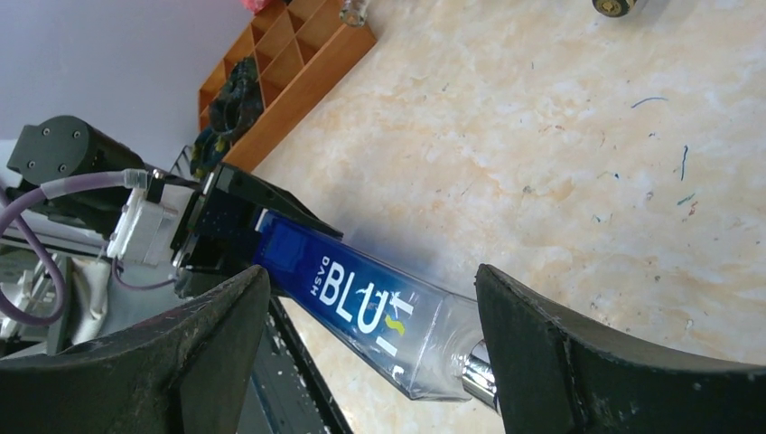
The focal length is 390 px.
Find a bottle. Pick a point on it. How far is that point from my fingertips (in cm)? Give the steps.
Where the fingertips would meet: pixel (372, 273), depth: about 14.9 cm
Bottle: pixel (407, 325), depth: about 21.8 cm
Forward = object depth - fingertip depth = 21.8 - 14.9 = 6.9 cm
Right of the fingertips: about 1.8 cm
Down from the fingertips: about 3.9 cm
Distance = sqrt(forward^2 + right^2 + down^2) = sqrt(6.9^2 + 1.8^2 + 3.9^2) = 8.1 cm
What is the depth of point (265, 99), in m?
0.558
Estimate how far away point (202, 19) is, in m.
0.733
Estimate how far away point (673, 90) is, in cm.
27.1
